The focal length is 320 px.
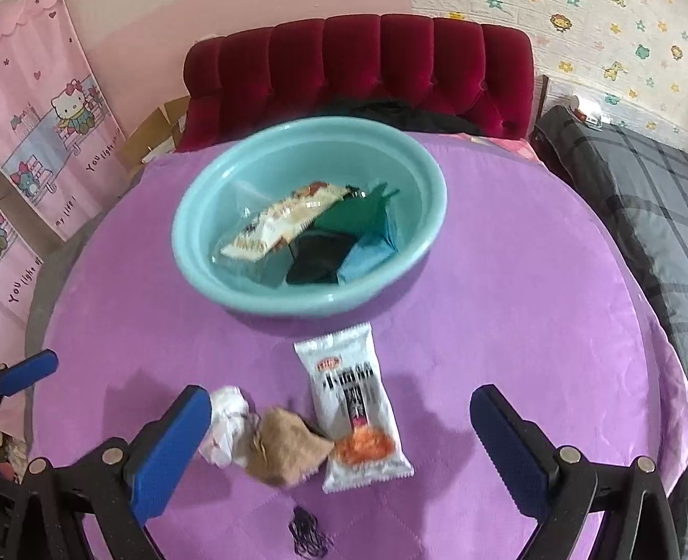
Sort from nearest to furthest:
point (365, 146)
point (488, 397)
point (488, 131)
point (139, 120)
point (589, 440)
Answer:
point (488, 397) < point (589, 440) < point (365, 146) < point (488, 131) < point (139, 120)

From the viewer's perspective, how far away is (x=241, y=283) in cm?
33.1

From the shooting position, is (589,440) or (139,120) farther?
(139,120)

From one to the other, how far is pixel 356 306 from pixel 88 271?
0.427m

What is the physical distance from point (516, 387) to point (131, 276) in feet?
1.582

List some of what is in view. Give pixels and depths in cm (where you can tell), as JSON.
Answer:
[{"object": "red tufted sofa", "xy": [359, 68], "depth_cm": 85.6}, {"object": "green cloth", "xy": [357, 215], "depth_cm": 30.8}, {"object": "grey plaid cover", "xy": [667, 207]}, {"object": "white snack packet", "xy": [354, 402], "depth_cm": 24.9}, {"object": "light blue basin", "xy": [195, 217], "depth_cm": 30.5}]

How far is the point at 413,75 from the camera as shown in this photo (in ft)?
2.781

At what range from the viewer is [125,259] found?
0.387 meters

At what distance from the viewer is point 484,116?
888mm

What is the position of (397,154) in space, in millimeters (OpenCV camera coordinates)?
(59, -140, 328)

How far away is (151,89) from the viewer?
1.042m

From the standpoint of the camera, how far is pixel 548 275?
30.0cm

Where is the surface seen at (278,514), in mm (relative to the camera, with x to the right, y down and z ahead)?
(-56, 199, 212)

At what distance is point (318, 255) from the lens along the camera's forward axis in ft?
1.001

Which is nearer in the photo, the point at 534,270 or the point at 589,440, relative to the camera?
the point at 589,440

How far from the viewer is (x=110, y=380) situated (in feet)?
0.947

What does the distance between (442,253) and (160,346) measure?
13.19 inches

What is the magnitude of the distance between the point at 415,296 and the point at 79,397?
0.431m
